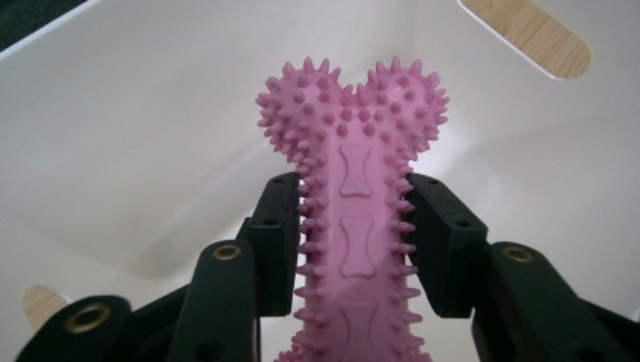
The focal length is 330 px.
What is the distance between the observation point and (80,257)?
164 mm

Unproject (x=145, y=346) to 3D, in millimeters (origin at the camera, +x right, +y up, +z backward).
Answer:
(-33, -31, -61)

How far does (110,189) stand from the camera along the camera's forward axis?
17.7 centimetres

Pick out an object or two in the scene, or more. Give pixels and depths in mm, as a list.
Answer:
- pink spiky bone-shaped toy [355, 198]: 87 mm
- white bin [138, 136]: 169 mm

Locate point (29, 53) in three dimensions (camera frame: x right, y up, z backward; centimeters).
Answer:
(-9.9, 4.3, -11.0)

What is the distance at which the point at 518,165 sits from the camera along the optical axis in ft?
0.727

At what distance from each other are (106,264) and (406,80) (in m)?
0.184

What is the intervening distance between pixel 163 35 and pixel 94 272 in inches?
4.88

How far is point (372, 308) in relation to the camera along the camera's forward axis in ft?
0.256

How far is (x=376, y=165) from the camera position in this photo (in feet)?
0.296

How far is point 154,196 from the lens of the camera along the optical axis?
0.689 ft

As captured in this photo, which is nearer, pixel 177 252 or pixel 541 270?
pixel 541 270

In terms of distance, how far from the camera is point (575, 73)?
6.64 inches

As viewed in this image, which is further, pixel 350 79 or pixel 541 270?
pixel 350 79

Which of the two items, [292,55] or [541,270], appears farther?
[292,55]

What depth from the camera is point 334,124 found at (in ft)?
0.306

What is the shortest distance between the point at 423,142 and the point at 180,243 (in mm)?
190

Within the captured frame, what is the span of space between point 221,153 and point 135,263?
0.291 feet
